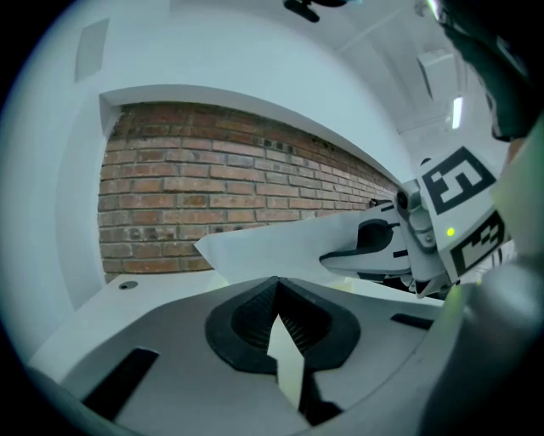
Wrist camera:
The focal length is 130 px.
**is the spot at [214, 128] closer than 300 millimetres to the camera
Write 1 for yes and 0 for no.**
0

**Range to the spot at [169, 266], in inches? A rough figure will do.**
15 inches

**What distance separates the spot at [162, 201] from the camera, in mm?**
378 millimetres

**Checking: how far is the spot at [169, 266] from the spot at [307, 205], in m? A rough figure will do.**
0.69 metres

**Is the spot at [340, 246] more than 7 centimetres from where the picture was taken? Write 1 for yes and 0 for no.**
1

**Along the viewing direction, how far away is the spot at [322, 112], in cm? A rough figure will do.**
56 centimetres

